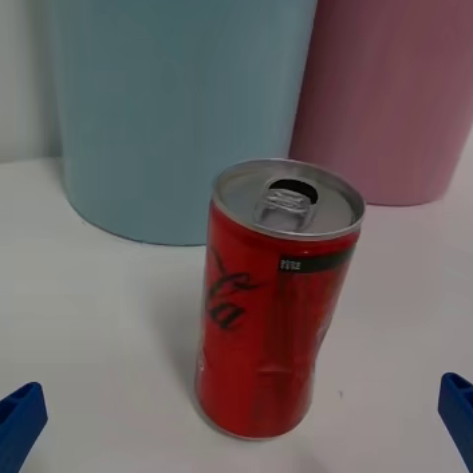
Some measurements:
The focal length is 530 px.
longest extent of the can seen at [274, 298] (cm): 10.9
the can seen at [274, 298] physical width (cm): 4.6
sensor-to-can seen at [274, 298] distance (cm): 16.7
